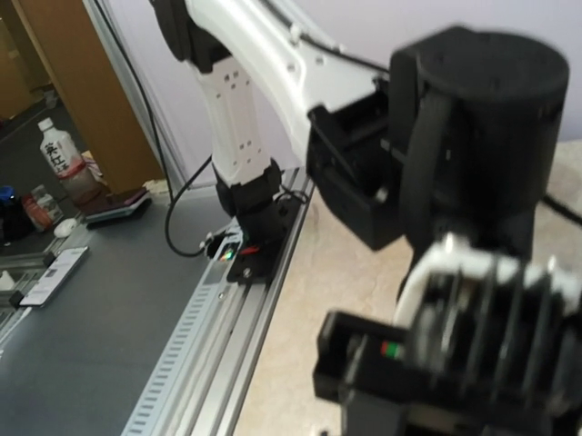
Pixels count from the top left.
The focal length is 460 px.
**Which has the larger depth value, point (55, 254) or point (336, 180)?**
point (55, 254)

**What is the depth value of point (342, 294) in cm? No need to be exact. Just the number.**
56

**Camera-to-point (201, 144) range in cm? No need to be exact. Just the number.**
89

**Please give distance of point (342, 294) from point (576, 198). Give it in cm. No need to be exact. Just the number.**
34

